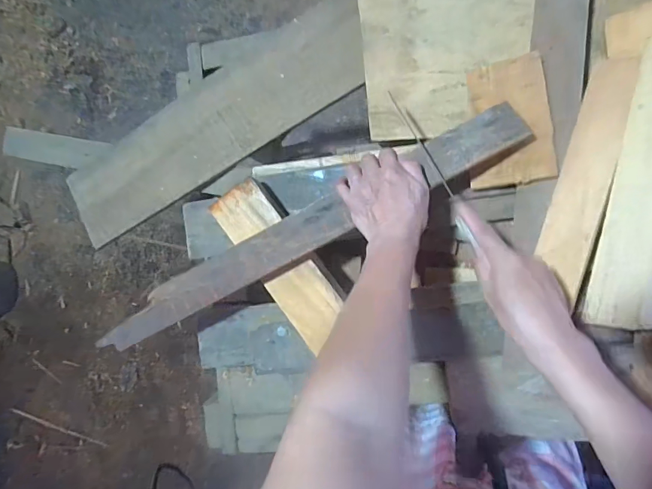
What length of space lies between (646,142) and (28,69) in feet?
5.844

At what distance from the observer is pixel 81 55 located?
138.8cm

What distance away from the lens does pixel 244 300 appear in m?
0.563

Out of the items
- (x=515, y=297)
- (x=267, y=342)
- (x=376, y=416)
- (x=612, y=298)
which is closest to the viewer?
(x=376, y=416)

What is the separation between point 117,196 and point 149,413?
976mm

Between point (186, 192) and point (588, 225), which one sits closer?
point (588, 225)

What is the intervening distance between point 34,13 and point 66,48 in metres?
0.185

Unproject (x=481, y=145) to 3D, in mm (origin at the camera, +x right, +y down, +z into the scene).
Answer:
(173, -110, 441)

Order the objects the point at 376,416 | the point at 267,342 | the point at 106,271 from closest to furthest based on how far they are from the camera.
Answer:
1. the point at 376,416
2. the point at 267,342
3. the point at 106,271

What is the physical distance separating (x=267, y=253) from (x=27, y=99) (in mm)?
1453

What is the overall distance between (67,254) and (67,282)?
0.098 meters

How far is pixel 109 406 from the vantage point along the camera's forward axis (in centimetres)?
135.7

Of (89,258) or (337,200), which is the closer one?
(337,200)

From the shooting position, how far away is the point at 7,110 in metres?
1.437

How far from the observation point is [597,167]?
415 millimetres

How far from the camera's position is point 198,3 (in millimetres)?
1322

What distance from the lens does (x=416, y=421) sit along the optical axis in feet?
1.856

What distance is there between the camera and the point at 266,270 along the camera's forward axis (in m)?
0.474

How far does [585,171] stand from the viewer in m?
0.423

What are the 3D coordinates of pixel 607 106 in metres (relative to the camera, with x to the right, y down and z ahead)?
(0.293, -0.143, 0.409)

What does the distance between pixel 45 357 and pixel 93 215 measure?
1.083 m

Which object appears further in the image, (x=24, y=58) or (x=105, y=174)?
(x=24, y=58)

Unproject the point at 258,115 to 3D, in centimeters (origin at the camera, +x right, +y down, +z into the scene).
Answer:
(-9.6, -18.5, 58.0)
